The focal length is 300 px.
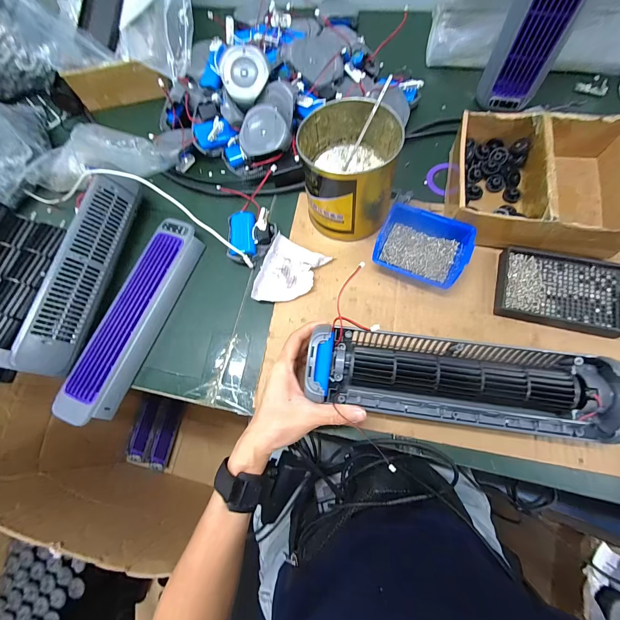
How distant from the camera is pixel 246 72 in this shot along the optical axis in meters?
0.453

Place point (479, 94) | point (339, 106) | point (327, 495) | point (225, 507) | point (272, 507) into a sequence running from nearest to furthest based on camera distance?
point (225, 507) → point (272, 507) → point (339, 106) → point (327, 495) → point (479, 94)

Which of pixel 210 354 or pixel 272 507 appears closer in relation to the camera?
pixel 272 507

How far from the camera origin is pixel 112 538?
0.576 m

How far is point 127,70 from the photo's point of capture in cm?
52.6

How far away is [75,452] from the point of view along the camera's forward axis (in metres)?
0.807

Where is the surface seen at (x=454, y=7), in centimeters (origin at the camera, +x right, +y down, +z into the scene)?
(22.2, -46.6, 46.7)

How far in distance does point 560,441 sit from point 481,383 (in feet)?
0.424

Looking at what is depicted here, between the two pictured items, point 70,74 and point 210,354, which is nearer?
point 210,354

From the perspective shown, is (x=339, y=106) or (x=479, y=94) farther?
(x=479, y=94)

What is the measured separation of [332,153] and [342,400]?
327 mm

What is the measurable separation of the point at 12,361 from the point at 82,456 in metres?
0.639

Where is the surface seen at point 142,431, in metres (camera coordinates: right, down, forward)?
(-0.554, 0.401, 1.005)

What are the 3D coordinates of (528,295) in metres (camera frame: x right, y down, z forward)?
(0.270, -0.018, 0.374)

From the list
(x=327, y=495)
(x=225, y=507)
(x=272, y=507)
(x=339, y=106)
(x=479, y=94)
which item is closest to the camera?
(x=225, y=507)

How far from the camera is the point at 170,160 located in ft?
1.650

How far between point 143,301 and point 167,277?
0.046 m

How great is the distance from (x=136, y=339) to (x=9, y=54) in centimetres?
61.3

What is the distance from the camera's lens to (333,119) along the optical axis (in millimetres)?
389

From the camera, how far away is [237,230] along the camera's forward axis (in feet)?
1.465

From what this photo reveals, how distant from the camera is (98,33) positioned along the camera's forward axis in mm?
513

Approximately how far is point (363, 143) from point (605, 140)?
324mm

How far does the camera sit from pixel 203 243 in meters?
0.460
